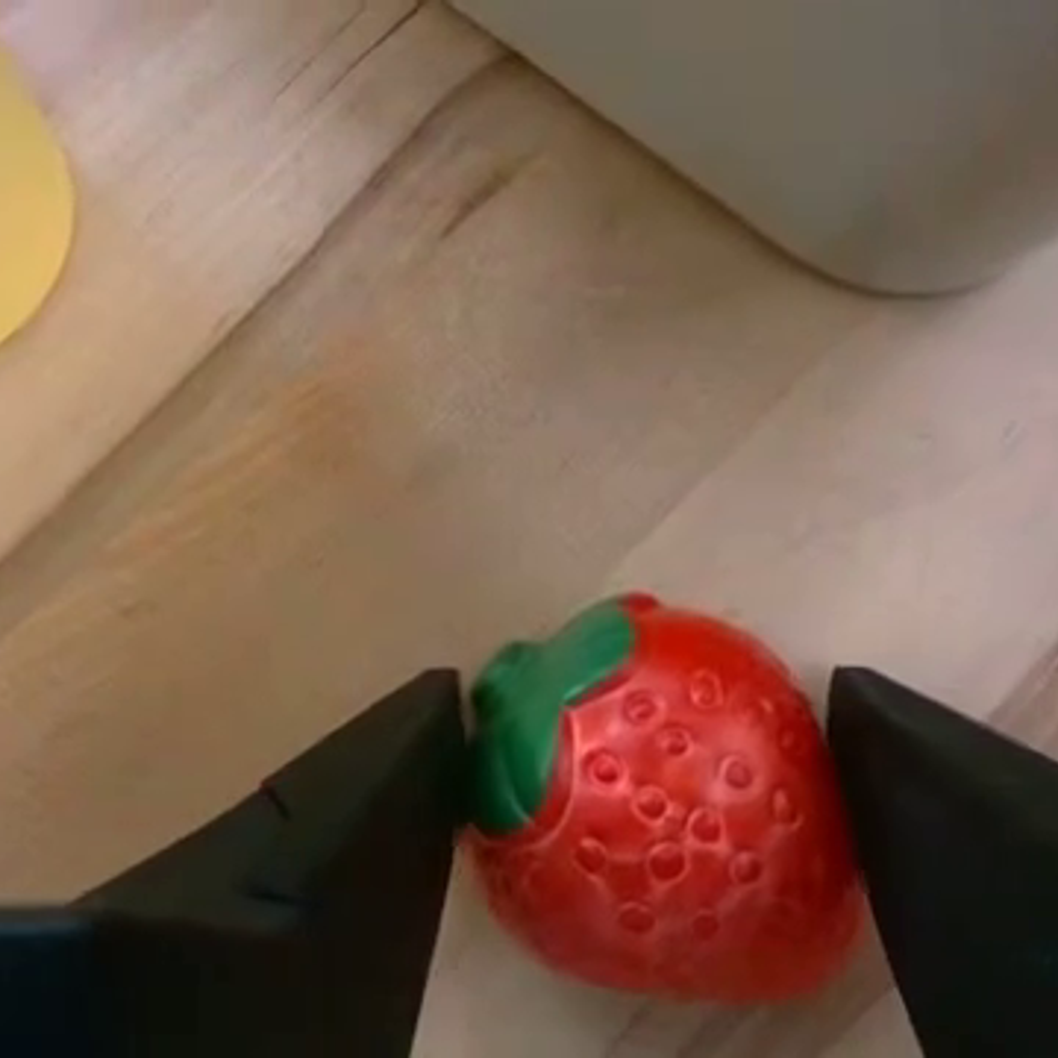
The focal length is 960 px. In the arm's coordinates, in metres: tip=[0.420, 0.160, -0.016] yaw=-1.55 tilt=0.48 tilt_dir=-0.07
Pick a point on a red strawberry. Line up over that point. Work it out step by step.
Red strawberry: pixel (668, 839)
Where the gripper would land: (654, 704)
Error right in the image ≈ -0.001 m
Error up in the image ≈ -0.011 m
Image right, in the arm's axes = (cos(yaw), sin(yaw)) = (cos(-1.55), sin(-1.55)) = (0.021, -1.000)
Image up, in the arm's axes = (-sin(yaw), cos(yaw)) = (1.000, 0.021)
Move = error right × image right + error up × image up = -0.001 × (0.021, -1.000) + (-0.011) × (1.000, 0.021) = (-0.011, 0.001) m
Target = tip + move = (0.420, 0.160) + (-0.011, 0.001) = (0.409, 0.161) m
Distance to move = √((-0.011)² + 0.001²) = 0.011 m
Lined up already (within 0.02 m)? 0.011 < 0.02, so yes
